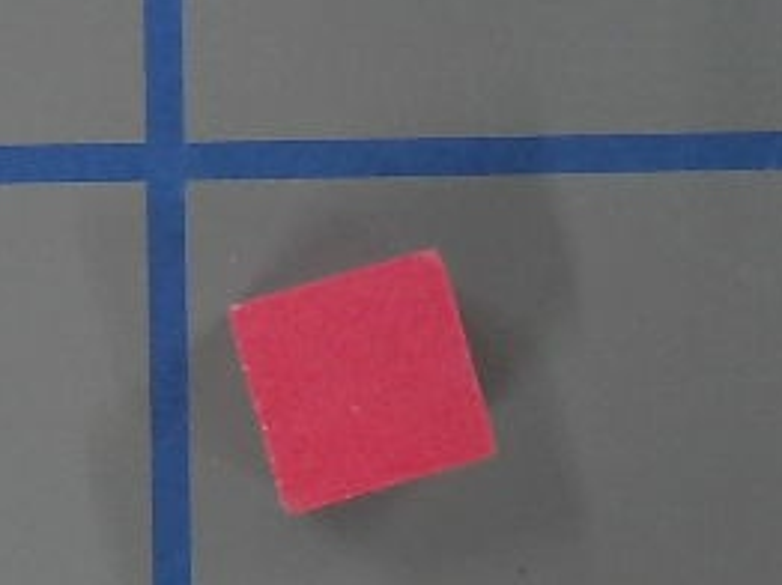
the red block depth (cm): 30.8
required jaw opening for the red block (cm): 5.0
